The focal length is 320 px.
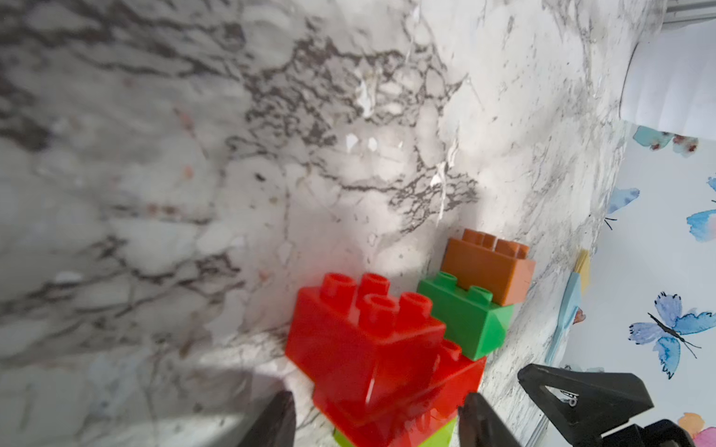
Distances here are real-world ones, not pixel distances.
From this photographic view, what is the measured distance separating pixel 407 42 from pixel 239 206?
0.07m

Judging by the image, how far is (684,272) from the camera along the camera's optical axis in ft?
1.75

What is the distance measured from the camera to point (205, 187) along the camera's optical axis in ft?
0.22

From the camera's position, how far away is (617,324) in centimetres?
60.0

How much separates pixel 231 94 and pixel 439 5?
7.9cm

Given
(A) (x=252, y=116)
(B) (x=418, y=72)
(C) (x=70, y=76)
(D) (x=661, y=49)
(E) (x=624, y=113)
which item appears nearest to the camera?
(C) (x=70, y=76)

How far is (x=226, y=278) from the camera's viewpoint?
0.247ft

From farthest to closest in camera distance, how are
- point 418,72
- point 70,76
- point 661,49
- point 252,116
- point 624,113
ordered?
point 624,113
point 661,49
point 418,72
point 252,116
point 70,76

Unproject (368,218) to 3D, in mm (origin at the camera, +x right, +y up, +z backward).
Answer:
(4, 2, -105)

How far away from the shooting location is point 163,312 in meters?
0.07

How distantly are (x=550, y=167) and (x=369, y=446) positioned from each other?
0.762ft

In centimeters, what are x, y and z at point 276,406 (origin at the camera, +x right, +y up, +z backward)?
(-2.1, -4.6, -8.5)

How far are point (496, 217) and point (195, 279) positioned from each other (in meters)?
0.16

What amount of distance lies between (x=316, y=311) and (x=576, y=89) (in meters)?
0.27

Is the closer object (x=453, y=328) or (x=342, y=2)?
(x=342, y=2)

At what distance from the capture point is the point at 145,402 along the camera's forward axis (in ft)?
0.23

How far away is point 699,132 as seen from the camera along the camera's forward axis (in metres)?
0.35

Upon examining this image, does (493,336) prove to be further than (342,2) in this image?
Yes

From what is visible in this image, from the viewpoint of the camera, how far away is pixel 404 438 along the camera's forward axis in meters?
0.09

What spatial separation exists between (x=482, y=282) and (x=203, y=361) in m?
0.10

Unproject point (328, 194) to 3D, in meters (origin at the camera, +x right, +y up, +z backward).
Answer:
(-0.008, 0.008, -0.091)

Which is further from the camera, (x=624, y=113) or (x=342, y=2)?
(x=624, y=113)

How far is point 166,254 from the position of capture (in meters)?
0.07
